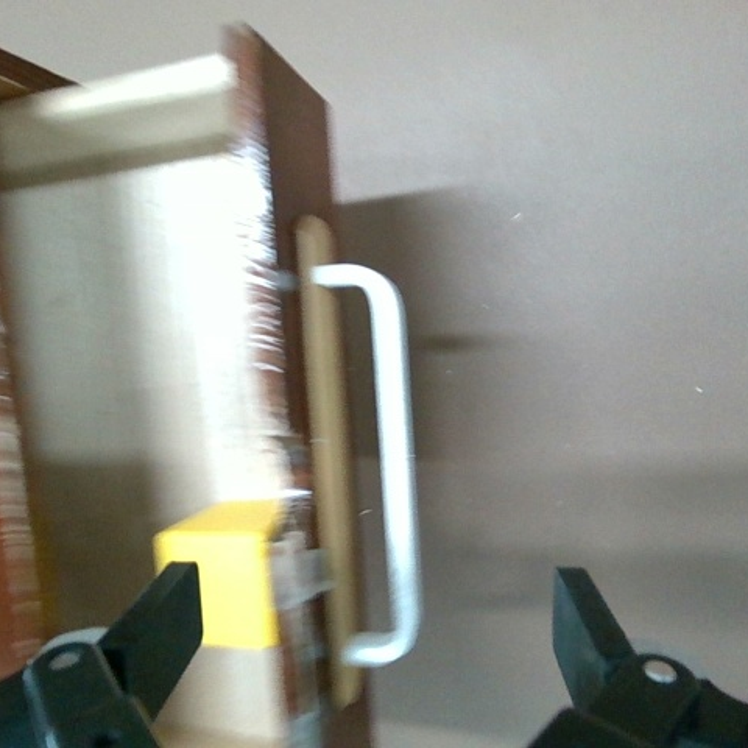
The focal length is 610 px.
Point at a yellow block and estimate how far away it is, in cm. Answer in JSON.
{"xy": [226, 538], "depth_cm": 25.1}
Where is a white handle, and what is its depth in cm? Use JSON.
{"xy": [399, 544], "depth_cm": 24.7}
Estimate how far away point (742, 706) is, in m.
0.10
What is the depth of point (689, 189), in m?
0.33
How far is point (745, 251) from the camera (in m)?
0.32
